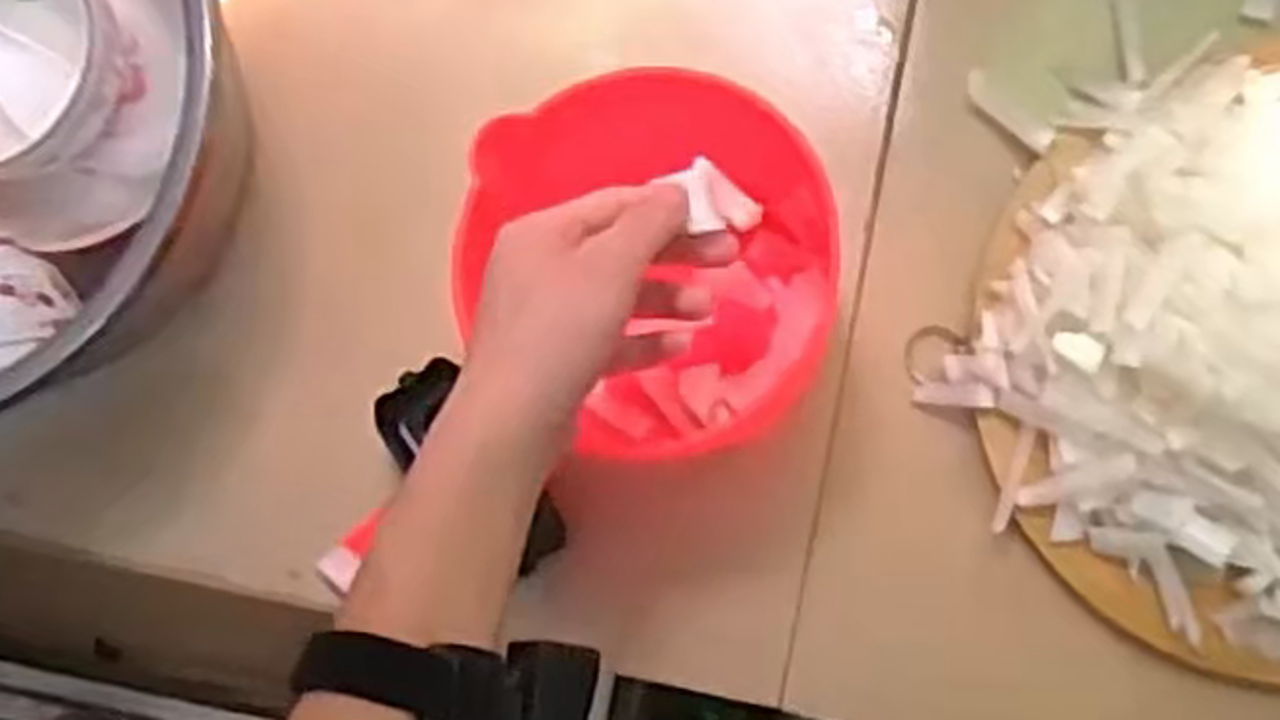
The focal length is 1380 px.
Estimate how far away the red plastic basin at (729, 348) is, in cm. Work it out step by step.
Opposite edges: (645, 67), (645, 463)
Physical size ≈ 17.9 cm
Size in the image = 463 - 67 = 396 px
Depth = focal length * physical size / size in the image = 1380 * 17.9 / 396 = 62.4 cm
